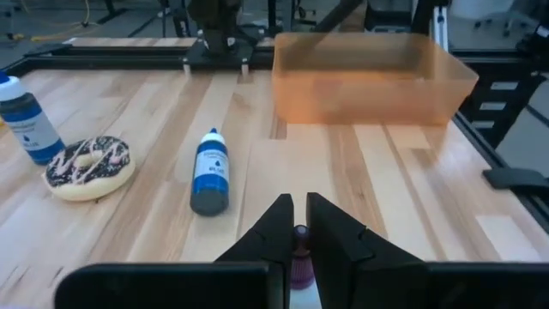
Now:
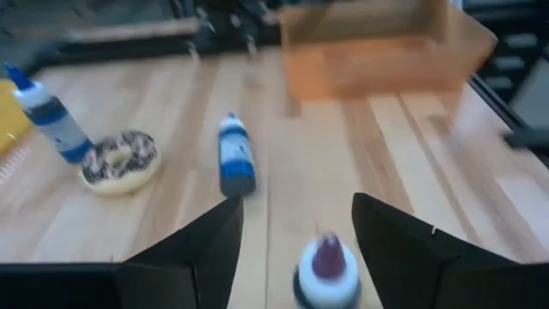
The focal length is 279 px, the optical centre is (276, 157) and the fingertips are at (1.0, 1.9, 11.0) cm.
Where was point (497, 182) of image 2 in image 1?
[477, 220]
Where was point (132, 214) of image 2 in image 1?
[93, 222]
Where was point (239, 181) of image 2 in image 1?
[210, 198]
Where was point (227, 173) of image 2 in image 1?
[199, 188]
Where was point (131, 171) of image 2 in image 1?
[99, 177]
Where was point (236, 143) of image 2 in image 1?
[213, 159]
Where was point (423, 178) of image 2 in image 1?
[402, 209]
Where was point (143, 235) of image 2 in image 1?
[100, 247]
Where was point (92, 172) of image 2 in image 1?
[55, 174]
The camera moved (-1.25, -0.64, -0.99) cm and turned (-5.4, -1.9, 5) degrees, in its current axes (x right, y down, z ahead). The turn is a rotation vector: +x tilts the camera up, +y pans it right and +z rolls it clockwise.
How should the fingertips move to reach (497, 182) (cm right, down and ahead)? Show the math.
In image 1: (477, 220)
Lens distortion: small
Without the rotation = (477, 220) rotated by (5.4, 1.9, -5) degrees = (492, 176)
Disparity in y = 176 - 182 = -6 px, too small to triangulate
Depth by eye: about 26.4 cm
Right of the camera: about 21.3 cm
Down from the camera: about 2.4 cm
Offset = (right, down, depth) - fingertips = (21.3, 2.4, 26.4) - (1.0, 1.9, 11.0) = (20.3, 0.5, 15.4) cm
Between the fingers? no
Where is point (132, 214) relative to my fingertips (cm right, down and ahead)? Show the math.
In image 1: (93, 222)
Lens distortion: small
Without the rotation = (93, 222) rotated by (5.4, 1.9, -5) degrees = (114, 208)
Disparity in x = 114 - 132 = -18 px
Pixels from centre = 114 - 276 = -162 px
Depth = (focal length * move right - pixels from centre * move ahead) / disparity = (279 * (-1.25) - (-162) * (-0.99)) / (-18) = (-348.75 - 160.38) / (-18) = -509.13 / (-18) = 28.3 cm
Right of the camera = (x - centre x) * depth / focal length = (132 - 276) * 28.3 / 279 = -14.6 cm
Down from the camera = (y - centre y) * depth / focal length = (214 - 157) * 28.3 / 279 = 5.8 cm
Offset = (right, down, depth) - fingertips = (-14.6, 5.8, 28.3) - (1.0, 1.9, 11.0) = (-15.6, 3.9, 17.3) cm
Between the fingers? no
